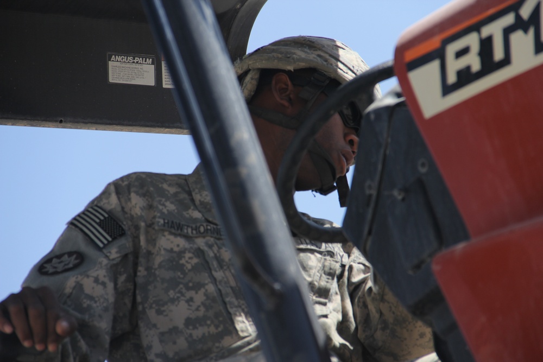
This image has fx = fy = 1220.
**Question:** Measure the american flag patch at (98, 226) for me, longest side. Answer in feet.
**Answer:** approx. 0.3 ft

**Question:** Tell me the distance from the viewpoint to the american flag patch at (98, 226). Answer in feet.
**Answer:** approx. 7.0 ft

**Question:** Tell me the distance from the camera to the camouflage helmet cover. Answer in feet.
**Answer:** approx. 7.9 ft

